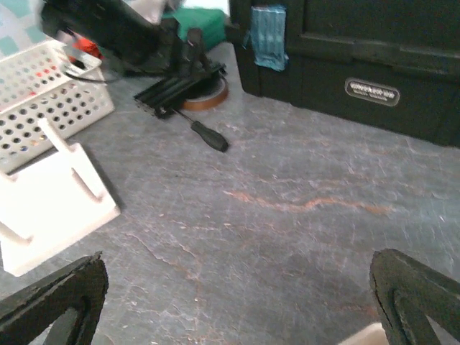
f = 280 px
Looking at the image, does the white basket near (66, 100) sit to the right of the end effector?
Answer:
no
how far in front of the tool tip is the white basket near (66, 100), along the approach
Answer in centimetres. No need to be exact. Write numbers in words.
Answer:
thirty-four centimetres
